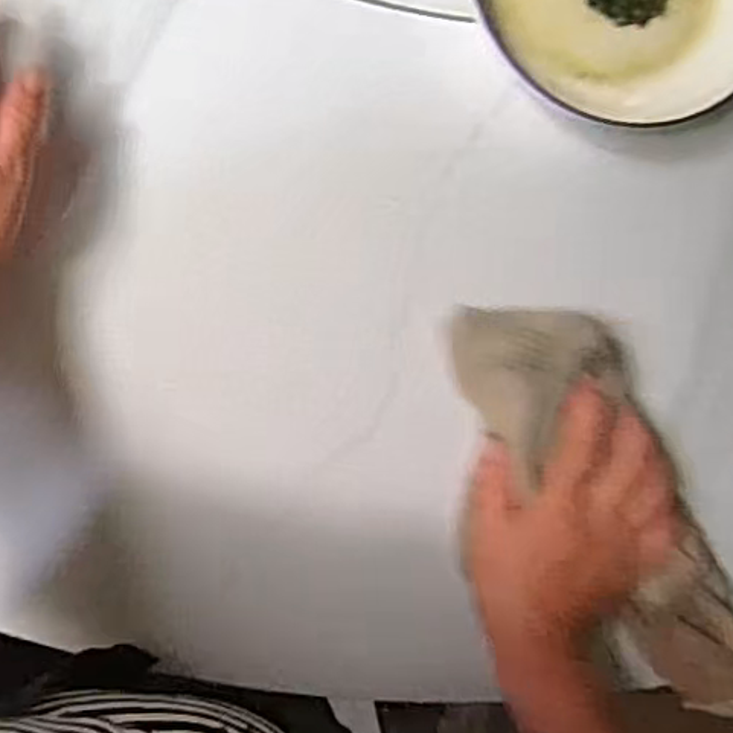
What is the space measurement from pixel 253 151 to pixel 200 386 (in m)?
0.141

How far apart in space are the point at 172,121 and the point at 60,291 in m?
0.117

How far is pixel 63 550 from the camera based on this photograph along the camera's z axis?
1.512ft

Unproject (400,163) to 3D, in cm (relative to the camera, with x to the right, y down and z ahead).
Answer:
(1.9, -12.1, 50.8)

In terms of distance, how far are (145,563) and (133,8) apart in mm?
311

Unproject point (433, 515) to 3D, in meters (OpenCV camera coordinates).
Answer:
(0.035, 0.082, 0.504)

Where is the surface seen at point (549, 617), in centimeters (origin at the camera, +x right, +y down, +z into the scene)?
(9.0, 12.7, 47.8)

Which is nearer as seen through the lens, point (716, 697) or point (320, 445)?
point (320, 445)

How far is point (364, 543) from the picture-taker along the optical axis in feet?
1.645

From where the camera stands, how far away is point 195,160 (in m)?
0.480

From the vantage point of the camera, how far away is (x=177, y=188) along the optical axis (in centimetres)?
47.8

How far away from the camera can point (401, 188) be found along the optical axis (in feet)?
1.669

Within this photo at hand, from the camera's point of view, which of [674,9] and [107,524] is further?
[674,9]

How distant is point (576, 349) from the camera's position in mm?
491

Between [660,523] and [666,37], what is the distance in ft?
0.944

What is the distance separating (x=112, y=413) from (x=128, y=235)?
10.2cm

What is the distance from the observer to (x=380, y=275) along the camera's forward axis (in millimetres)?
511

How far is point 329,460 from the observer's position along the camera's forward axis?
50.7 centimetres

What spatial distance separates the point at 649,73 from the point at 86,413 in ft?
1.274

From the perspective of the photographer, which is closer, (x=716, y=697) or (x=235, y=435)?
(x=235, y=435)

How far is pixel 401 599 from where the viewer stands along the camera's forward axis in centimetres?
49.6
